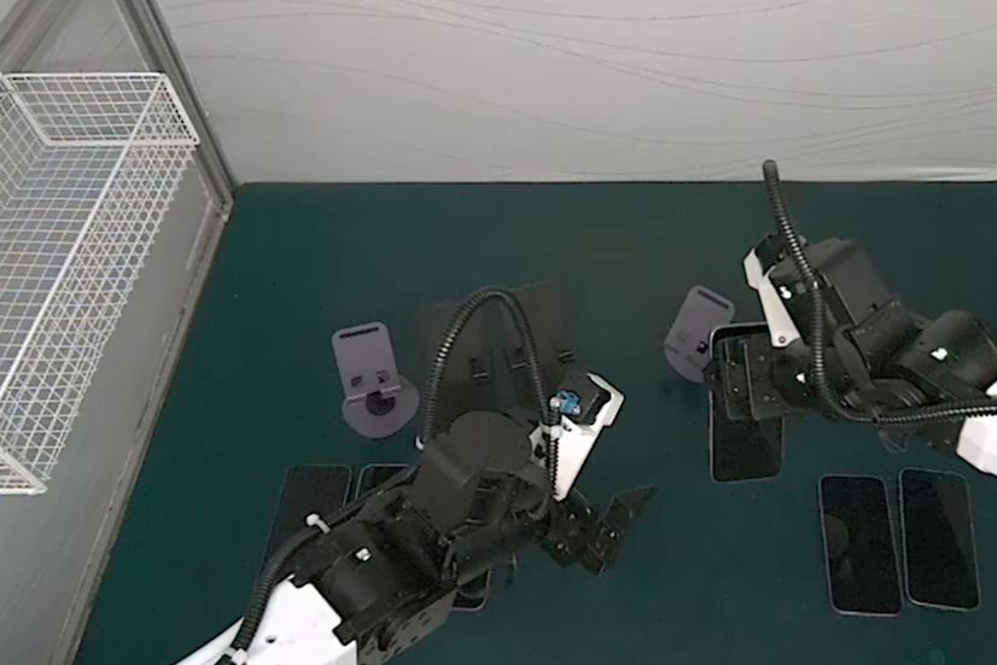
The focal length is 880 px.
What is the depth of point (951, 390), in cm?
53.5
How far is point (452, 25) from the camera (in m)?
1.072
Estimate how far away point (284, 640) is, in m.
0.512
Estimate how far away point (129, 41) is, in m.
1.037
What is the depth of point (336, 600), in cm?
53.7
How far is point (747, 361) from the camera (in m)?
0.708
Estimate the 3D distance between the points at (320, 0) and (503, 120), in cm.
26.8
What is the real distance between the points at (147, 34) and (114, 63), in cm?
5.6
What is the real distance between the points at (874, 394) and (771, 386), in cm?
14.0
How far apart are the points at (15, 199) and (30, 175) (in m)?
0.033
